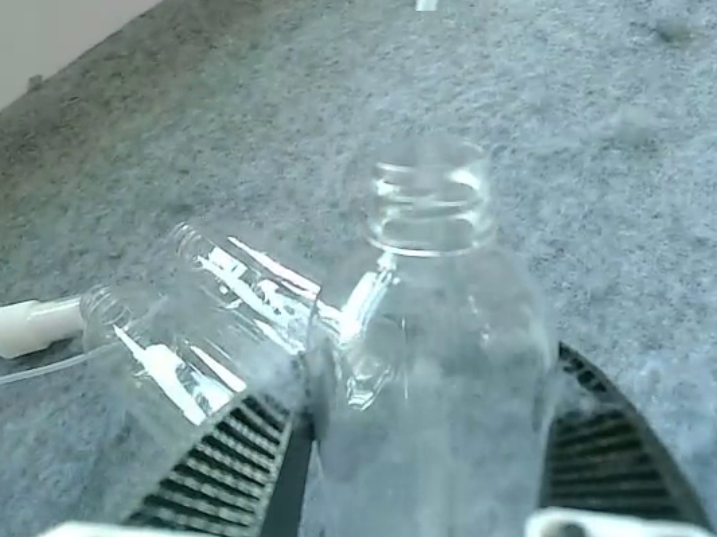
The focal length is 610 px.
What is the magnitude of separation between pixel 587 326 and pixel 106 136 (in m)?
0.303

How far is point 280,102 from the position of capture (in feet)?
1.160

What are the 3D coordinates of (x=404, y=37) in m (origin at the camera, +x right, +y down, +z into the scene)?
(0.028, -0.141, 0.370)

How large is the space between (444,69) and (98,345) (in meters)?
0.227

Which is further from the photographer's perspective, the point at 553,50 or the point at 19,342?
the point at 553,50

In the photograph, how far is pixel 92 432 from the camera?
0.768ft

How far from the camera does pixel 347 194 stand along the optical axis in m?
0.288

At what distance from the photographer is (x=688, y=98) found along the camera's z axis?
0.903 feet

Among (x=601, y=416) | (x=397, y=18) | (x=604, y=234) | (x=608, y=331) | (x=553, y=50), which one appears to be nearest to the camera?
(x=601, y=416)

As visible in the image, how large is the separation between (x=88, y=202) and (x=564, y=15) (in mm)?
284

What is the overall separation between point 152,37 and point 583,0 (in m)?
0.297

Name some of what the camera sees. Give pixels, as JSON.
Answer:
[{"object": "clear uncapped bottle", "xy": [433, 350]}]

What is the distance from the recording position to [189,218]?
304mm

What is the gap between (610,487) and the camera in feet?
0.293

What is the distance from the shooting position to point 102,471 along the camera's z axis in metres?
0.222

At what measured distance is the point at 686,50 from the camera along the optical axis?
0.298 meters

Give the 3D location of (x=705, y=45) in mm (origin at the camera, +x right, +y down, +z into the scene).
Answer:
(169, -109, 297)

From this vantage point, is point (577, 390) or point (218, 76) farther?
point (218, 76)
